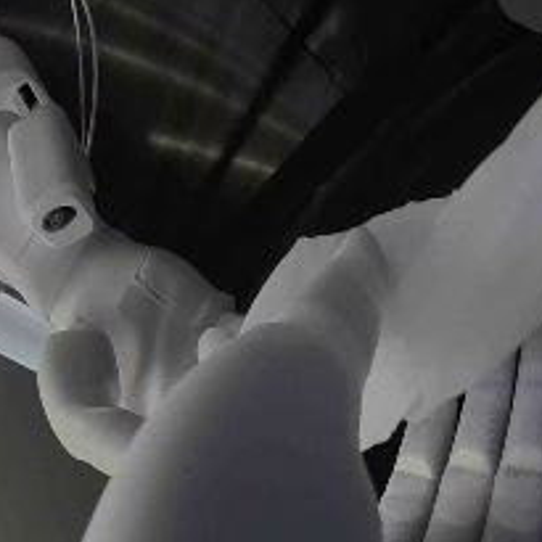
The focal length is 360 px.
Question: Find the distance between the surface at x=215, y=273 and the camera.
Answer: ~4.6 ft

Question: Say which is more distant from the camera: the surface at x=165, y=226 or the surface at x=464, y=25.
Answer: the surface at x=165, y=226

Question: is the surface at x=276, y=228 closer than 8 ft to the camera
Answer: yes

Question: Can you measure the surface at x=464, y=25 to the surface at x=165, y=226?
Answer: ~3.4 ft

Question: I want to know how far the surface at x=265, y=191 is from the camera.
Answer: ~4.1 ft

Question: Let me check the distance from the surface at x=25, y=313 to the surface at x=265, y=191.
Answer: ~3.4 ft

Question: If I'm looking through this camera, how far away is the surface at x=315, y=175?
Answer: ~3.9 ft

Question: What's the z-distance of the surface at x=25, y=313 from the camera?
Answer: ~4.3 ft

